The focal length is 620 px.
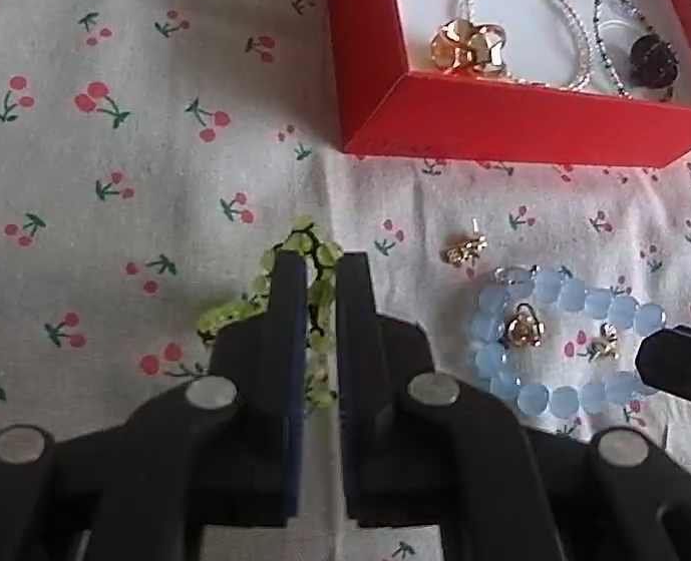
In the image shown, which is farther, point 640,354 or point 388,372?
point 640,354

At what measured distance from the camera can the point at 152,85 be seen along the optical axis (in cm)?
19.2

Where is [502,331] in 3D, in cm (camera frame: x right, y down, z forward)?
(5.8, 2.1, 22.6)

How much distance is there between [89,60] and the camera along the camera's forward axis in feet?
0.606

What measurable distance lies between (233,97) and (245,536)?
0.474ft

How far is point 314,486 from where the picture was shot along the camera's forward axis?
18.2cm

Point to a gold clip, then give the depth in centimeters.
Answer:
(468,49), 19.5 centimeters

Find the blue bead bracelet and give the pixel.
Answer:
[556, 348]

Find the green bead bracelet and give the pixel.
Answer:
(306, 239)

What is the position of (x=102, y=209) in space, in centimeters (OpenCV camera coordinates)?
(-7.4, -1.9, 17.9)

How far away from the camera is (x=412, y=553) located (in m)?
0.187

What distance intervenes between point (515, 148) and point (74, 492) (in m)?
0.209

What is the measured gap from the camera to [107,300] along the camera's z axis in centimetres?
17.4

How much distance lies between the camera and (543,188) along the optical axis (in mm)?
248

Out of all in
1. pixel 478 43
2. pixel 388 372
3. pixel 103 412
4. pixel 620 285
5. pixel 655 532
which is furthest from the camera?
pixel 620 285

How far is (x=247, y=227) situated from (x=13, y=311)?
0.078 meters

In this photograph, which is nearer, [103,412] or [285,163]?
[103,412]

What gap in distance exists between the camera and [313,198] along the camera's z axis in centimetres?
20.9

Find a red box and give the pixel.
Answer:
(503, 128)

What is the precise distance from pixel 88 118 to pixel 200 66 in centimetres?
4.5

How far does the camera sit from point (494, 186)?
0.241m
